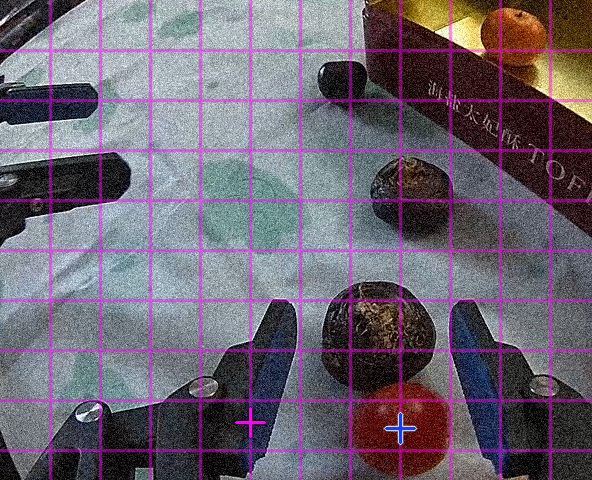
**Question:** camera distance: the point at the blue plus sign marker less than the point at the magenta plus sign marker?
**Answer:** no

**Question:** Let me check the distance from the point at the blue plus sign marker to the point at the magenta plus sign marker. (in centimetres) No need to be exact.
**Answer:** Roughly 5 cm.

